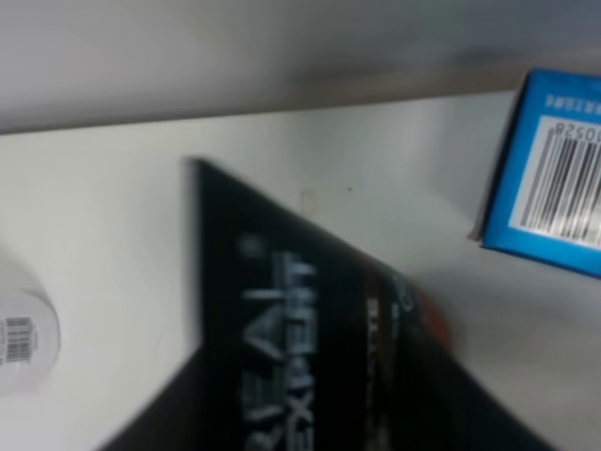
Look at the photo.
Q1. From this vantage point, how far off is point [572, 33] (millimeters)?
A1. 163

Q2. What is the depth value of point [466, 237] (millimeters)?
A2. 185

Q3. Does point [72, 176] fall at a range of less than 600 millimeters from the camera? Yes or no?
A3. yes

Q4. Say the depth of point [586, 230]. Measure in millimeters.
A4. 114

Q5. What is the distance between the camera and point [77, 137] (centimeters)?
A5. 27.7

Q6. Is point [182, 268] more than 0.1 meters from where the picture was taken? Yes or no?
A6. yes

